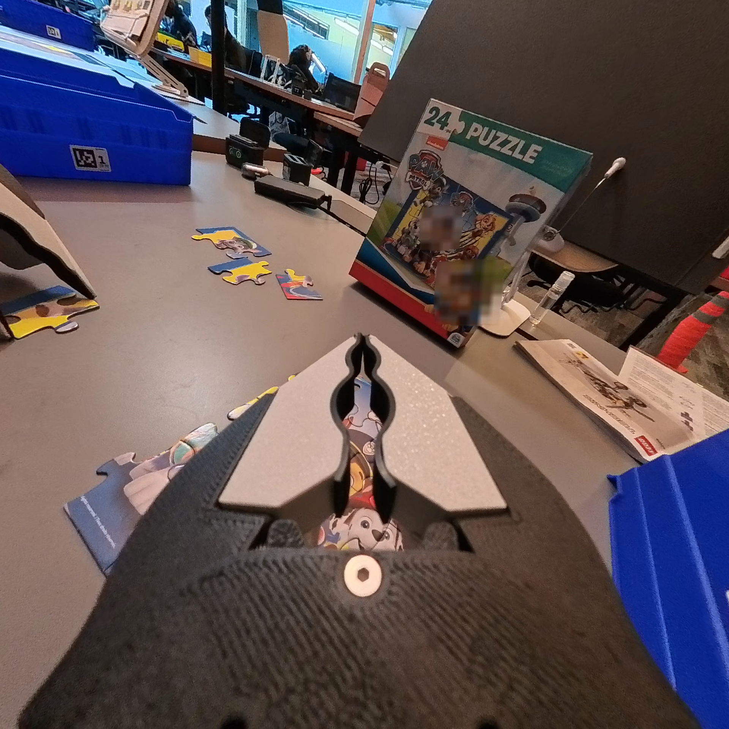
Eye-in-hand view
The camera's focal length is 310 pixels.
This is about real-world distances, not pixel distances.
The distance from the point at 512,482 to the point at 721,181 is 40 cm.
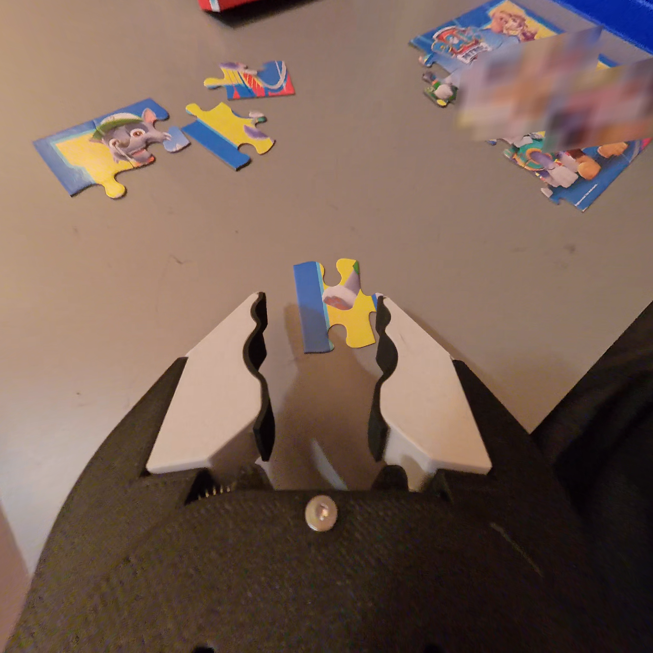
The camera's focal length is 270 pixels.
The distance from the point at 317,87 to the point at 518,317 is 25 cm.
